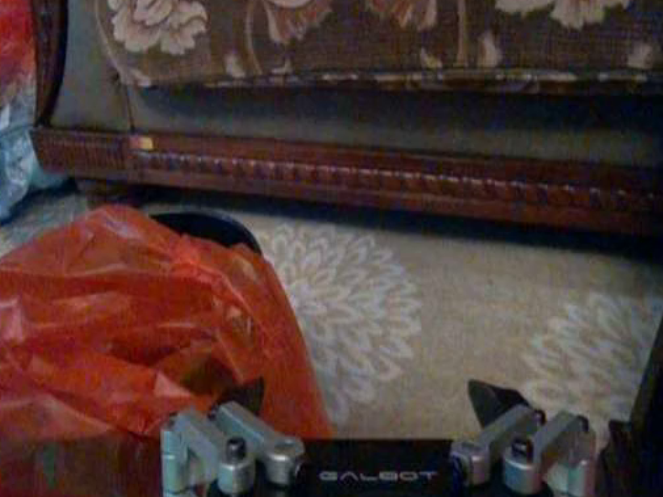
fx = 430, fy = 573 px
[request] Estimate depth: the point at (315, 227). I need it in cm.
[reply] 93.4 cm, roughly.
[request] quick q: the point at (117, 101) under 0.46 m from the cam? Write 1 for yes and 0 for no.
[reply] 0
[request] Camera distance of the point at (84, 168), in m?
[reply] Estimated at 0.973 m.
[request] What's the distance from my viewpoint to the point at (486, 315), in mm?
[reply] Maybe 699 mm.
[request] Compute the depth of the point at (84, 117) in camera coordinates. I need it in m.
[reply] About 0.928 m from the camera.
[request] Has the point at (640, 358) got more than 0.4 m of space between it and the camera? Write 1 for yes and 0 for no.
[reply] 1
